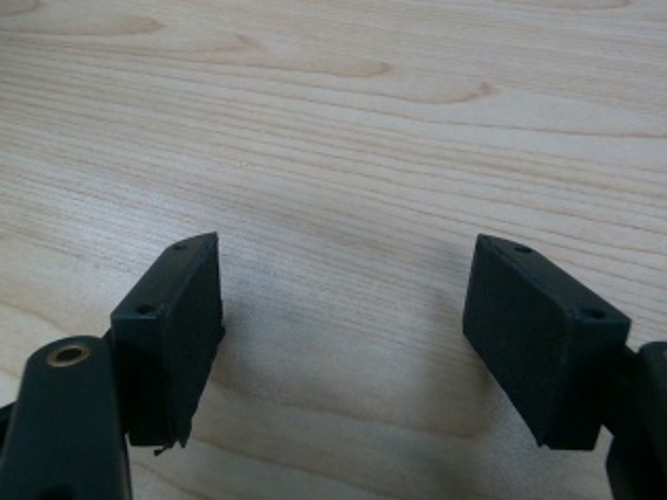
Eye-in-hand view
whether the surface at column 472, row 205 is farther from the viewer than the surface at column 38, row 342
True or false?
true
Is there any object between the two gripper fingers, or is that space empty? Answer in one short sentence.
Nothing is between the two gripper fingers except the bare surface behind them.
How much greater is the camera distance to the tabletop at pixel column 380, row 126 than to the surface at column 328, row 321 in centimeters? Leave out the unit.
3.2
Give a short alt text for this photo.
Open black gripper over a bare wooden surface
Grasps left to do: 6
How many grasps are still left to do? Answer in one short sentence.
There are 6 grasps left to do.
How far into the scene is the surface at column 407, row 76, counting from the camera in centimeters? Leave out the unit.
15.1
How much deeper does the surface at column 255, row 448 sit in the image than the surface at column 582, row 430 in centimeters? Leave out the unit.
2.3
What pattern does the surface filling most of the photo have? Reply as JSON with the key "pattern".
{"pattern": "wood grain"}
